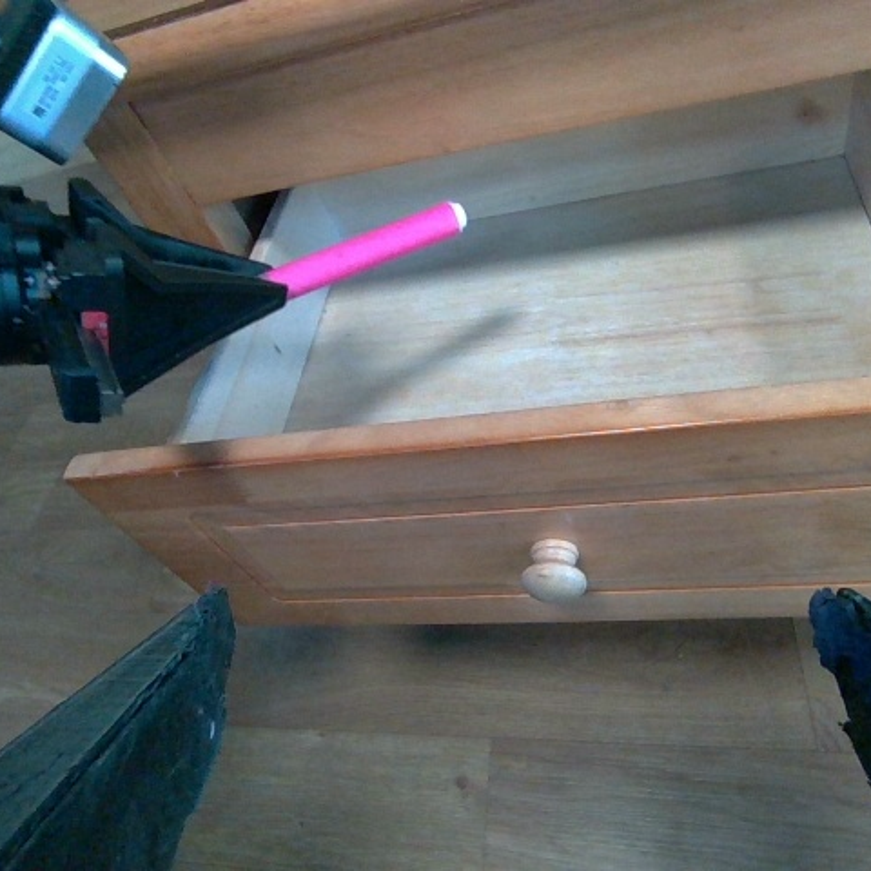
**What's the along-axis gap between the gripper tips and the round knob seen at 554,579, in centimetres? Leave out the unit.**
13.1

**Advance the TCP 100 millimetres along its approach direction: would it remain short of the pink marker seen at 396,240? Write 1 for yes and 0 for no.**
1

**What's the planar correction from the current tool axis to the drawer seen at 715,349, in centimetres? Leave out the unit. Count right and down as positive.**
(12.2, 7.1)

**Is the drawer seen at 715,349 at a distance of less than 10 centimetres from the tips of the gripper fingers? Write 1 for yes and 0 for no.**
0

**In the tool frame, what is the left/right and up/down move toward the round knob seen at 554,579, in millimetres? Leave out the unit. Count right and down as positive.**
(28, 107)

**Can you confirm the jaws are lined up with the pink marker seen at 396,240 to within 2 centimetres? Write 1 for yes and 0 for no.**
0

